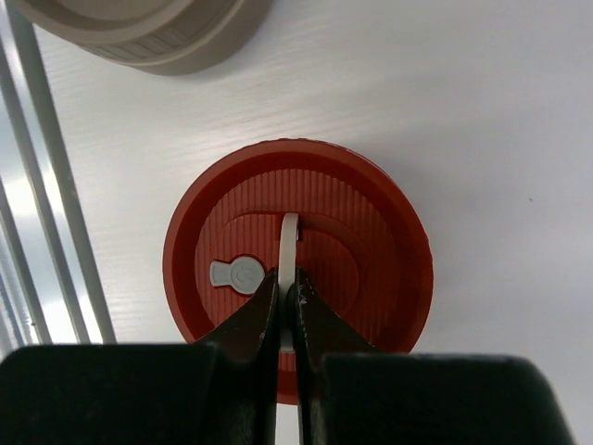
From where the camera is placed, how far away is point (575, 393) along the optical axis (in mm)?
204

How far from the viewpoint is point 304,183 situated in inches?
5.73

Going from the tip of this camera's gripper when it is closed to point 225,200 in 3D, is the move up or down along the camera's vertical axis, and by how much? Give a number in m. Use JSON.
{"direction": "up", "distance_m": 0.031}

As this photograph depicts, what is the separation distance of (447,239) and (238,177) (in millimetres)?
121

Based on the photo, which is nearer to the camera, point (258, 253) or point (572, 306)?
point (258, 253)

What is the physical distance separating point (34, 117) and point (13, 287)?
117mm

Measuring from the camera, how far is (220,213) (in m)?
0.154

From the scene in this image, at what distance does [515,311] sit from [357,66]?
160 millimetres

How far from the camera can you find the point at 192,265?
0.158 meters

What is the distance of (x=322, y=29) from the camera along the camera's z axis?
18.8cm

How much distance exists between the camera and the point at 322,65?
0.191 meters

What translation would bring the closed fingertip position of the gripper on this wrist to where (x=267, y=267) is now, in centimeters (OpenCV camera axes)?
(-0.8, -0.3, -0.1)

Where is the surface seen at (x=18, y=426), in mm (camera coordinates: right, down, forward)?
(-23, 17, 30)

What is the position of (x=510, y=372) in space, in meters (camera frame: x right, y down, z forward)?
(0.020, 0.013, 0.033)

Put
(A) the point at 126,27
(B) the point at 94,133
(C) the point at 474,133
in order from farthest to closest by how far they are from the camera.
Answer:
(B) the point at 94,133
(C) the point at 474,133
(A) the point at 126,27

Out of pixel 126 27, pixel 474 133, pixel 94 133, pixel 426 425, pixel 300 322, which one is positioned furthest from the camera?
pixel 94 133

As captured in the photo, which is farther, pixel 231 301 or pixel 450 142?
pixel 450 142

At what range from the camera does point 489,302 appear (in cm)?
20.2

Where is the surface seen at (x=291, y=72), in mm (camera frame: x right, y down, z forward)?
(-3, -82, 194)

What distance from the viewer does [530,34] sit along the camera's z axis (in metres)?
0.174

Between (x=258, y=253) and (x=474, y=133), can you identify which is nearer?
(x=258, y=253)

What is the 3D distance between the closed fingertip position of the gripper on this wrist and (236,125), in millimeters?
99

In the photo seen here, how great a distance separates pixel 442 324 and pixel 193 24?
19.8 cm

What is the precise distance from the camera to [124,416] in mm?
30

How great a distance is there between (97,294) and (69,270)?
25 millimetres

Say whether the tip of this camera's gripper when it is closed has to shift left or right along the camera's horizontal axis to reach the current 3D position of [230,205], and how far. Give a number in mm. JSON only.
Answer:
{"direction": "left", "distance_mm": 24}

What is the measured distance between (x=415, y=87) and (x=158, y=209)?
16.2 centimetres
